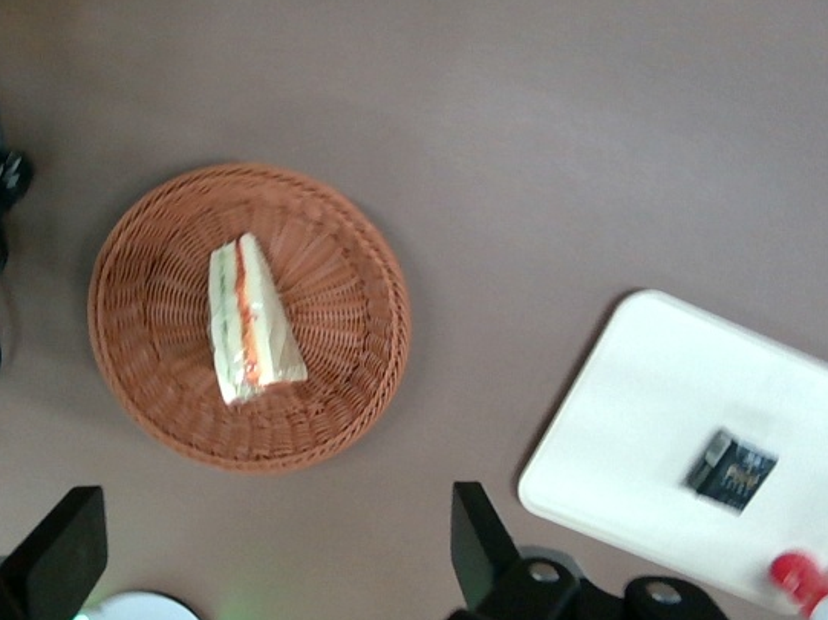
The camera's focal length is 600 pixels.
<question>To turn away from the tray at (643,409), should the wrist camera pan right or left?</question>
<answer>Left.</answer>
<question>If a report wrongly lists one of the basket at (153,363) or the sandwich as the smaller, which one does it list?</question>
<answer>The basket.</answer>
